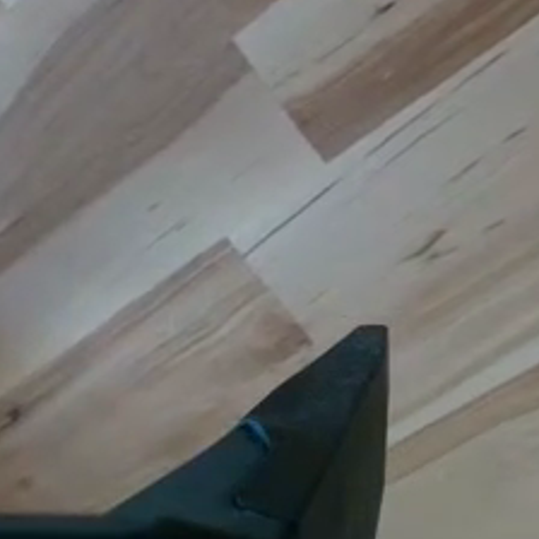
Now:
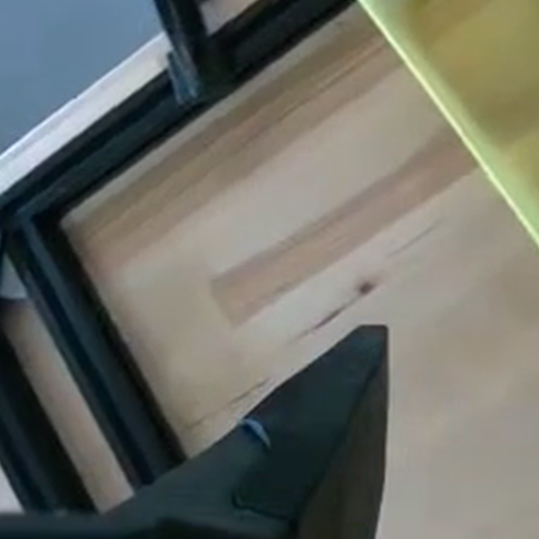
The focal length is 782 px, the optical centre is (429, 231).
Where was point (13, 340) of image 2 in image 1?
out of view
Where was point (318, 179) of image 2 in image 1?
out of view
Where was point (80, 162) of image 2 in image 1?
out of view
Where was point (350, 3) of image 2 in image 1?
out of view
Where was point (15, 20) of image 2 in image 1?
out of view
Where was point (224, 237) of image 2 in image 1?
out of view
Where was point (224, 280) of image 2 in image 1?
out of view
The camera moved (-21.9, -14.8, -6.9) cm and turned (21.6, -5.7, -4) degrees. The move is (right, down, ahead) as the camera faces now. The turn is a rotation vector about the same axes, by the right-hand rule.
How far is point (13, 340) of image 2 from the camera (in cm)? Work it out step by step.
Match in image 1: out of view, so can't triangulate
Estimated depth ~ 37.2 cm
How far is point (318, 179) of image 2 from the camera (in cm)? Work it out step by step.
Match in image 1: out of view, so can't triangulate
Estimated depth ~ 34.4 cm
